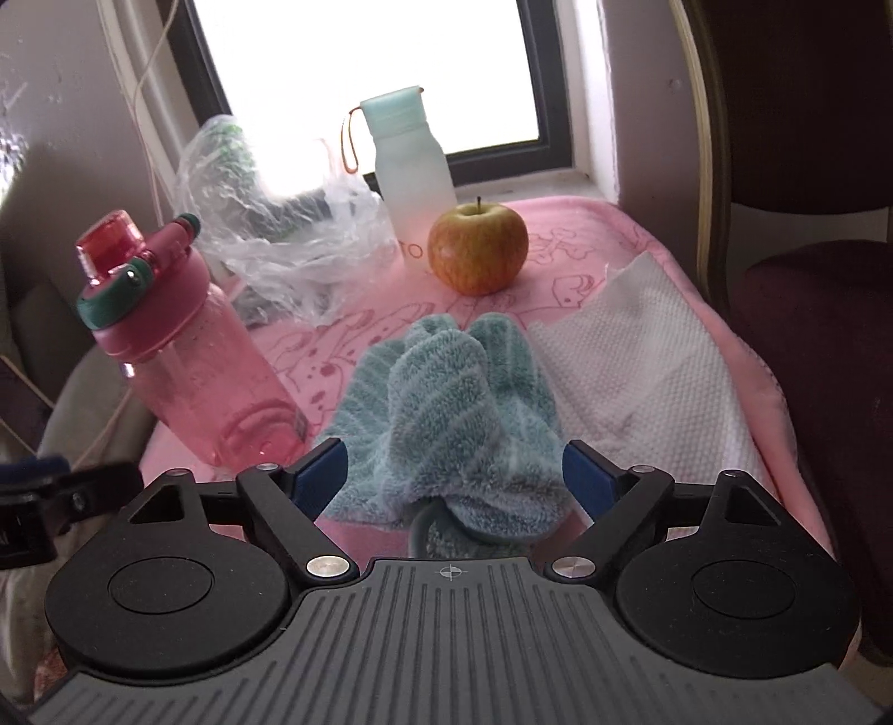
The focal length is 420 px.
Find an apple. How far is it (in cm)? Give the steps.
Pixel: (475, 242)
Edges: (433, 225), (520, 268)
Span in pixels = √((520 − 433)² + (268 − 225)²) = 97 px
Actual span ≈ 7.7 cm
Distance = focal length × actual span ÷ span in pixels = 420 × 7.7 ÷ 97 = 33.3 cm
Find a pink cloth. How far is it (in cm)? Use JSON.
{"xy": [578, 237], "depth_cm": 37.3}
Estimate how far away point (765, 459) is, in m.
0.196
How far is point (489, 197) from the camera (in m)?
0.502
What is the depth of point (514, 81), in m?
0.457
